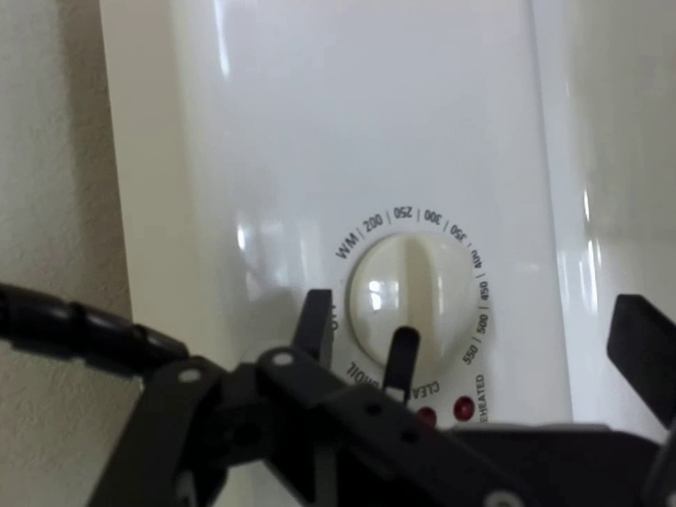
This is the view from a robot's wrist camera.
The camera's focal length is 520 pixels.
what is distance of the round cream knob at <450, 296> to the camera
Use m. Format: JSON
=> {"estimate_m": 0.187}
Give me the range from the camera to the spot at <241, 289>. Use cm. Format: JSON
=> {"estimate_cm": 16.3}
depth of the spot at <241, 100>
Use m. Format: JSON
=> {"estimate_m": 0.166}
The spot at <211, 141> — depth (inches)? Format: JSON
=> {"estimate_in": 6.4}
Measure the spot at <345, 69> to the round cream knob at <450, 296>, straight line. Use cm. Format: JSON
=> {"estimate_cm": 8.9}
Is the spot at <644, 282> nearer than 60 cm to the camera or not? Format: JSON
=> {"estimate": true}
